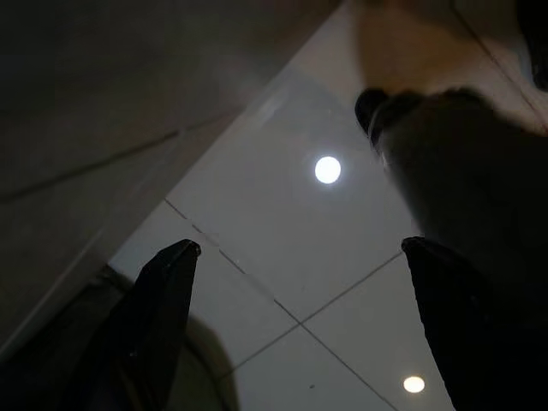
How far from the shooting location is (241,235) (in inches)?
27.19

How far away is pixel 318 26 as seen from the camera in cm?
52.9

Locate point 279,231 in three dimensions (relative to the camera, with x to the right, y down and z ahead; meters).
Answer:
(0.007, 0.063, 0.677)

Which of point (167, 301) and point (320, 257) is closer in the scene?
point (167, 301)

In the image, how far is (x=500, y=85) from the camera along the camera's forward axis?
1.761ft

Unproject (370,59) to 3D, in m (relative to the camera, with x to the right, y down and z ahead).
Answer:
(0.149, -0.221, 0.544)

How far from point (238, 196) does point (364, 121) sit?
0.268 meters

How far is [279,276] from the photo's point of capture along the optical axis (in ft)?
2.336

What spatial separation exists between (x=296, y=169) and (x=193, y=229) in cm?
24.3

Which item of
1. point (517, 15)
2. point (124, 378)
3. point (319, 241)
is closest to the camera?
point (124, 378)

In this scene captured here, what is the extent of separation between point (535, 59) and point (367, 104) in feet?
0.832

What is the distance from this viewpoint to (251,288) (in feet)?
2.406

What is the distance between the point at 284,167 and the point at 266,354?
448 millimetres

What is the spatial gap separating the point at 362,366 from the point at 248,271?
0.339 metres

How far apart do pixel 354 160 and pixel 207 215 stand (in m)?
0.301

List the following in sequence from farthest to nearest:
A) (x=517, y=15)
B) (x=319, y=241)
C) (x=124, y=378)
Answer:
(x=319, y=241) → (x=517, y=15) → (x=124, y=378)

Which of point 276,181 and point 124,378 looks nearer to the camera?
point 124,378

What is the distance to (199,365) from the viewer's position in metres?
0.768

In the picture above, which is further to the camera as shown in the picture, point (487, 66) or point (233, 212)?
point (233, 212)

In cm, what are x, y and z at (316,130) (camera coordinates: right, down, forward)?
(7.0, -12.0, 59.9)

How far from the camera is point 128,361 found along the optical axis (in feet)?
0.216

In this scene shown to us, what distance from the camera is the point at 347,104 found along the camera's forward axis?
575mm

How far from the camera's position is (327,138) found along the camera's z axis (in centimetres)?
60.1
